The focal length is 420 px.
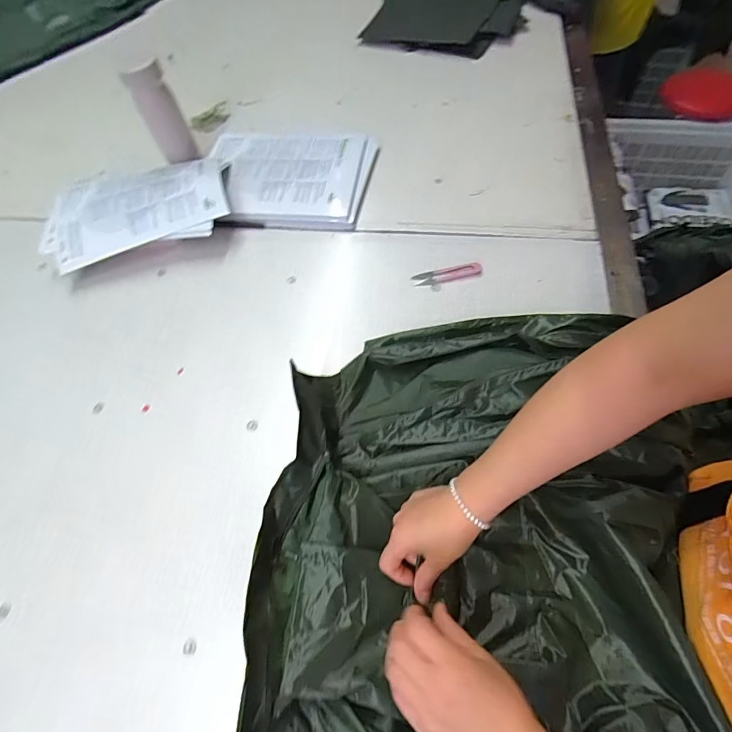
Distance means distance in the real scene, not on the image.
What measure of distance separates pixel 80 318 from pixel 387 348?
0.488 metres

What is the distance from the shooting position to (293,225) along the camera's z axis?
0.706 metres

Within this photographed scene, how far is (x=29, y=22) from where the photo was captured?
3.552 ft

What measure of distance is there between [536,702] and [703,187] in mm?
1939

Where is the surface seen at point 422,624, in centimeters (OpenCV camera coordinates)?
(4.4, 20.3, 33.0)

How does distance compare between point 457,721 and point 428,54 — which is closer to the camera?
point 457,721

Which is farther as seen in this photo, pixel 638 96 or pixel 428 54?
pixel 638 96

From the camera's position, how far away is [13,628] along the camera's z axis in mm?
459

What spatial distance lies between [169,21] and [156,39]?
60 mm

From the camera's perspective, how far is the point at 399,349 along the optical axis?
54.6 cm

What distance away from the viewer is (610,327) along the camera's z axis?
51.7 centimetres

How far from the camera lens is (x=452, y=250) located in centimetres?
66.8

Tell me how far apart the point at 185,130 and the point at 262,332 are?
428 millimetres

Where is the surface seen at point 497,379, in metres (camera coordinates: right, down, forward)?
(0.150, 0.015, 0.478)

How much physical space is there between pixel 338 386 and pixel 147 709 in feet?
1.264

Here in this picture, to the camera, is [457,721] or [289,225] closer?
[457,721]

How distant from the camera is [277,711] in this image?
365 mm

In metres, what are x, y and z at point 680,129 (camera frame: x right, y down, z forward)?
(1.162, -0.875, 1.554)

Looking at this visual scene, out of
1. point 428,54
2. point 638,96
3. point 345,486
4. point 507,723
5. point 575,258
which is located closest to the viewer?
point 507,723

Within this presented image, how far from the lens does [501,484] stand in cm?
38.4

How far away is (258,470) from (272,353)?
0.170m

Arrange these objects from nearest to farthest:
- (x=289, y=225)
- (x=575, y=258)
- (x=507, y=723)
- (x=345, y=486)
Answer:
(x=507, y=723) → (x=345, y=486) → (x=575, y=258) → (x=289, y=225)

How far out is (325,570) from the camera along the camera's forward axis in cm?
42.6
